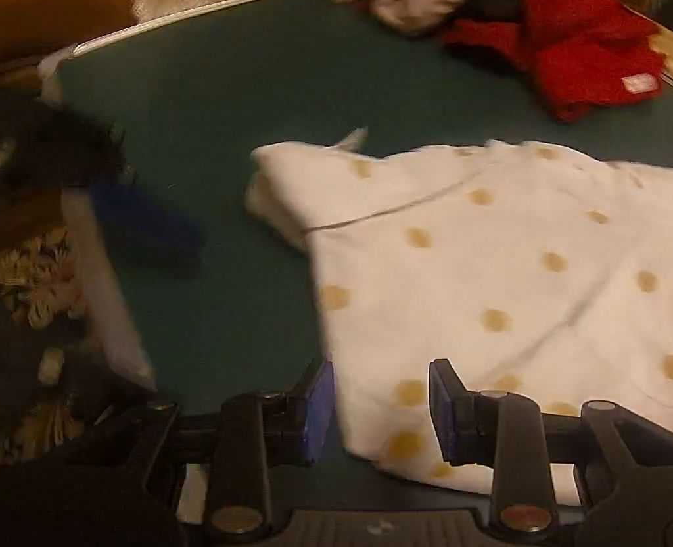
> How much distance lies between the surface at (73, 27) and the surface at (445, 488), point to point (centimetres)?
92.7 centimeters.
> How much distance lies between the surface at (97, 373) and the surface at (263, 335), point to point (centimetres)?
9.7 centimeters.
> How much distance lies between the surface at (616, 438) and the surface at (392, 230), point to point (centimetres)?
18.3 centimeters.
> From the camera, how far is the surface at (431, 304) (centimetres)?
20.8 centimeters.
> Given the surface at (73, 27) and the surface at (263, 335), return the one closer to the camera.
The surface at (263, 335).
